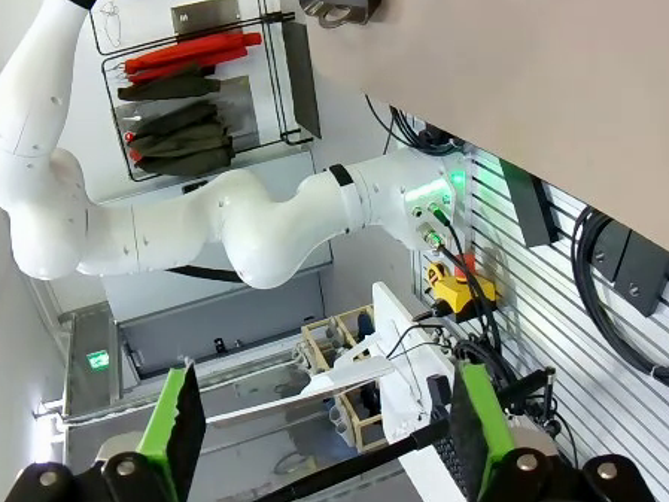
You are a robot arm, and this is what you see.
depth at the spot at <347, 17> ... 68.9 cm.
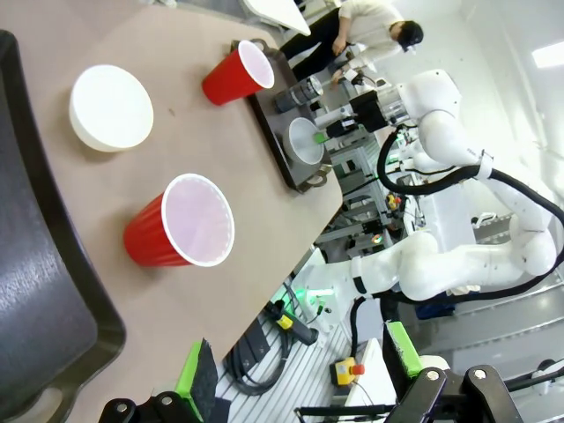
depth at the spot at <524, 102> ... 271.5 cm.
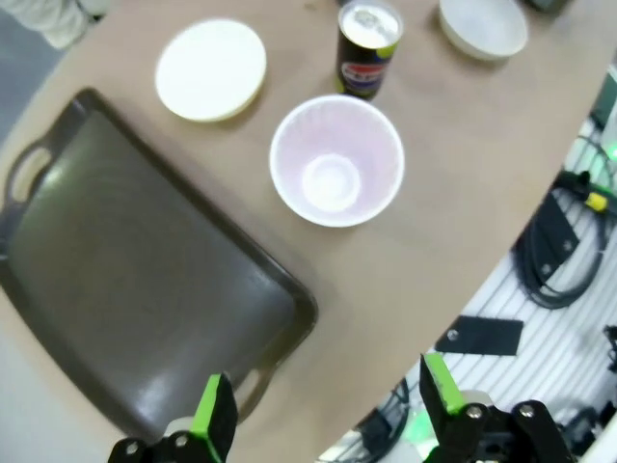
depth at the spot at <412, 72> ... 35.1 cm.
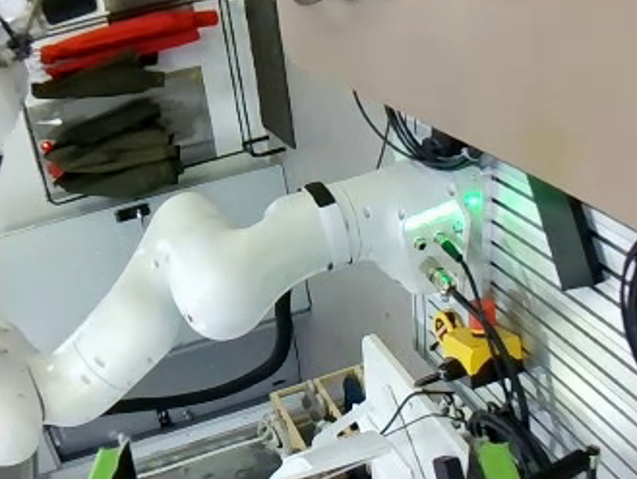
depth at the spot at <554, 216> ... 69.1 cm.
